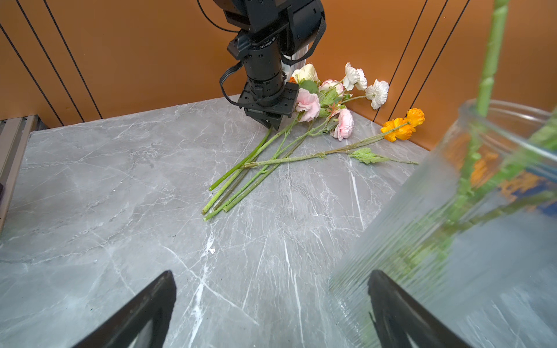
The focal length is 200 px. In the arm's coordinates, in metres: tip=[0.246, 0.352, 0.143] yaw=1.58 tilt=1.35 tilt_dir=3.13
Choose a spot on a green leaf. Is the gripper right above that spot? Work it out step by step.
Green leaf: pixel (362, 155)
Going straight down, the gripper lands at: (257, 347)
Error right in the picture ≈ 0.203 m
Error up in the picture ≈ 0.284 m
Picture right, in the arm's axes = (cos(yaw), sin(yaw)) = (cos(1.58), sin(1.58)) = (-0.009, 1.000)
Picture up, in the arm's axes = (-sin(yaw), cos(yaw)) = (-1.000, -0.009)
Move = error right × picture right + error up × picture up = 0.203 × (-0.009, 1.000) + 0.284 × (-1.000, -0.009) = (-0.286, 0.200) m
New position = tip + move = (0.246, 0.352) + (-0.286, 0.200) = (-0.040, 0.552) m
Length of the move = √((-0.286)² + 0.200²) = 0.349 m
Lined up (within 0.02 m)? 0.349 ≥ 0.02, so no
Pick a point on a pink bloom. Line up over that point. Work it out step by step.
Pink bloom: pixel (308, 100)
Going straight down, the gripper lands at: (257, 347)
Error right in the picture ≈ 0.089 m
Error up in the picture ≈ 0.372 m
Picture right, in the arm's axes = (cos(yaw), sin(yaw)) = (cos(1.58), sin(1.58)) = (-0.009, 1.000)
Picture up, in the arm's axes = (-sin(yaw), cos(yaw)) = (-1.000, -0.009)
Move = error right × picture right + error up × picture up = 0.089 × (-0.009, 1.000) + 0.372 × (-1.000, -0.009) = (-0.373, 0.086) m
New position = tip + move = (0.246, 0.352) + (-0.373, 0.086) = (-0.127, 0.438) m
Length of the move = √((-0.373)² + 0.086²) = 0.383 m
Lined up before moving (within 0.02 m)? 0.383 ≥ 0.02, so no
